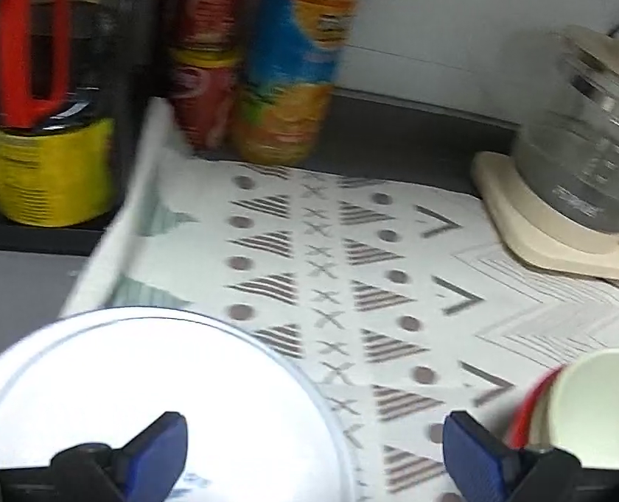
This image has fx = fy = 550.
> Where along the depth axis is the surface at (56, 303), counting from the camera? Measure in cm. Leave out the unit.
34.0
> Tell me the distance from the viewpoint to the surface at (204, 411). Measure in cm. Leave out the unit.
28.4
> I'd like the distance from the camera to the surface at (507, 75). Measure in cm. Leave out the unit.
54.2
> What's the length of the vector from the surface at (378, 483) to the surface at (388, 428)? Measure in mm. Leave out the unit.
38
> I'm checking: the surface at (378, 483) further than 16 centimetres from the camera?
Yes.
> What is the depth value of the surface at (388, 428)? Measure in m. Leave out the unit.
0.321
